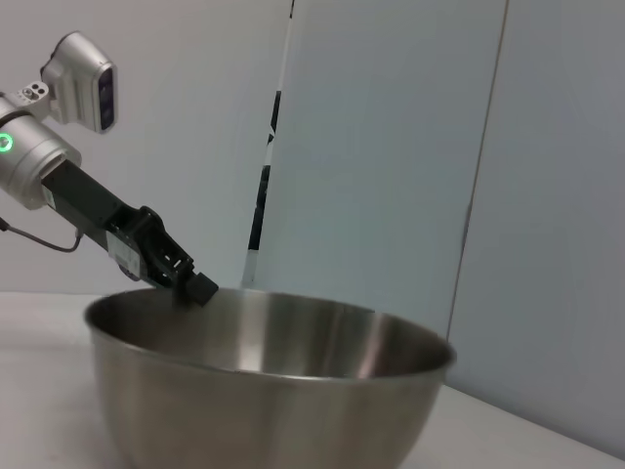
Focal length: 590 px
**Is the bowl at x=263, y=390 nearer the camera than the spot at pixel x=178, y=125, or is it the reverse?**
Going with the bowl at x=263, y=390.

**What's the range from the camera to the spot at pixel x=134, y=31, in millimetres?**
764 mm, roughly.

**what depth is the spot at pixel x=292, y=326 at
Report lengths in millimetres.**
That's 484 mm.

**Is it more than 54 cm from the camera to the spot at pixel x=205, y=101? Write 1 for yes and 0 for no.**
1

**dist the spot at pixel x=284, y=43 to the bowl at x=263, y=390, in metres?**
Straight line: 0.759 m.

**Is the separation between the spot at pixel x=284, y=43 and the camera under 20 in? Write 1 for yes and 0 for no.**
0

